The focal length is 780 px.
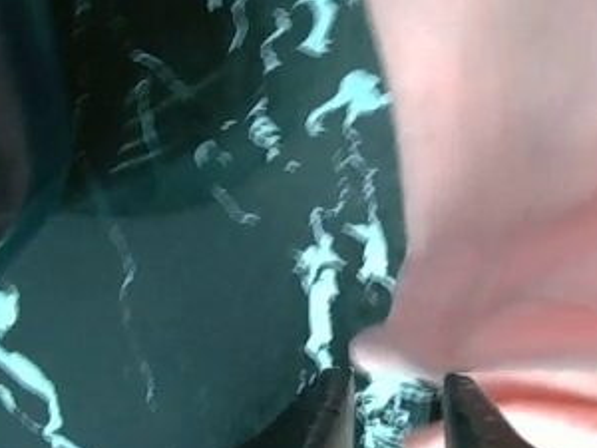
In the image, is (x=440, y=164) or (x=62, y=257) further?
(x=62, y=257)

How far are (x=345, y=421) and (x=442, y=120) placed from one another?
0.223ft

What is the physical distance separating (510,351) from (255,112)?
0.080m

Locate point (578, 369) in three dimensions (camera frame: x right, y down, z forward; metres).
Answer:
(0.063, 0.033, 0.167)

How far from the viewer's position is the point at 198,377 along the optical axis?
23.7 centimetres

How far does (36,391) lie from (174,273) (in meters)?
0.091

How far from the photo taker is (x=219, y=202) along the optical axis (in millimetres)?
200

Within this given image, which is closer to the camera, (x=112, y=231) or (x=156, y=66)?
(x=156, y=66)

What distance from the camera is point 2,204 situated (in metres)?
0.192

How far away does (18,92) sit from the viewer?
0.183 metres

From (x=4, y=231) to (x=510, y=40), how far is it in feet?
0.413

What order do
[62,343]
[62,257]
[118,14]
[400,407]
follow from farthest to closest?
1. [62,343]
2. [62,257]
3. [400,407]
4. [118,14]

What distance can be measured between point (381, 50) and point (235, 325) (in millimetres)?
93

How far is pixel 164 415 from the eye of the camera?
25.4cm

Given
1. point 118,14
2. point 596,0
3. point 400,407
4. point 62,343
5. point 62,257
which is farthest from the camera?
point 62,343

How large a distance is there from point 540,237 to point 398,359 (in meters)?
0.054

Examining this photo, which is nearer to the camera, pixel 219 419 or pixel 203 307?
pixel 203 307

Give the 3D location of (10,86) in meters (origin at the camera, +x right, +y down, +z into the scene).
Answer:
(-0.061, -0.029, 0.180)

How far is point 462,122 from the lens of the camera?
0.523 feet

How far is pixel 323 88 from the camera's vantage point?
172 mm

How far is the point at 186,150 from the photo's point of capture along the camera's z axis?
19.6cm

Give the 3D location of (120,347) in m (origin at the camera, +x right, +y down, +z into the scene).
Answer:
(-0.054, 0.038, 0.246)

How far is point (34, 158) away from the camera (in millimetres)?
197
